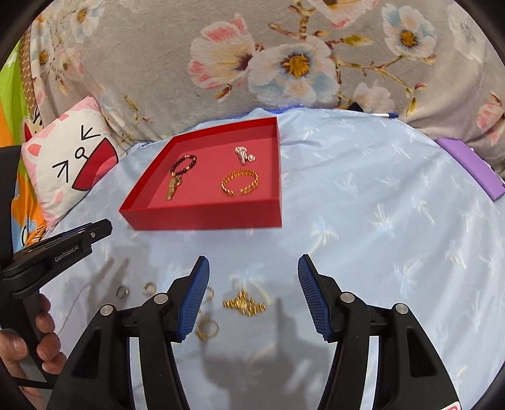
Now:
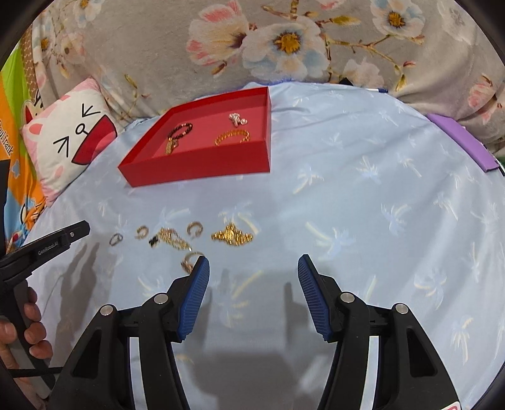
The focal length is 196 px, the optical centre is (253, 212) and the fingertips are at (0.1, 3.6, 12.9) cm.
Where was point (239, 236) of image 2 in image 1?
[252, 305]
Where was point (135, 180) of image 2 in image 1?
[137, 224]
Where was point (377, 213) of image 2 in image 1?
[389, 274]
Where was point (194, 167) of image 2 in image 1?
[201, 220]
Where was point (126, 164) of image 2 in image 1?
[127, 210]
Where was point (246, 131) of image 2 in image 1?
[254, 172]
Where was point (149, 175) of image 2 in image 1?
[153, 222]
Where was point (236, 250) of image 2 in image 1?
[249, 320]
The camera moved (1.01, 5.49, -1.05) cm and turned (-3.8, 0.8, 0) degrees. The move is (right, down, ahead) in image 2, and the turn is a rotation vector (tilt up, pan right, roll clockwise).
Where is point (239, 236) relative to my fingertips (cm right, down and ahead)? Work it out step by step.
In image 1: (252, 305)
Lens distortion: too large to triangulate
Depth ~ 19.1 cm
Right of the camera = (x - centre x) * depth / focal length = (239 - 253) * 19.1 / 196 = -1.4 cm
Down from the camera = (y - centre y) * depth / focal length = (236 - 212) * 19.1 / 196 = 2.3 cm
Offset = (right, down, depth) - fingertips = (-1.4, 2.3, 19.1) - (0.1, 3.6, 12.9) = (-1.5, -1.3, 6.2) cm
Between the fingers? no
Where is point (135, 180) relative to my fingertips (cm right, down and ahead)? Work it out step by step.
In image 1: (137, 224)
Lens distortion: too large to triangulate
Depth ~ 27.7 cm
Right of the camera ~ -19.6 cm
Down from the camera ~ -5.3 cm
Offset = (right, down, depth) - fingertips = (-19.6, -5.3, 27.7) - (0.1, 3.6, 12.9) = (-19.7, -8.9, 14.8) cm
Between the fingers? no
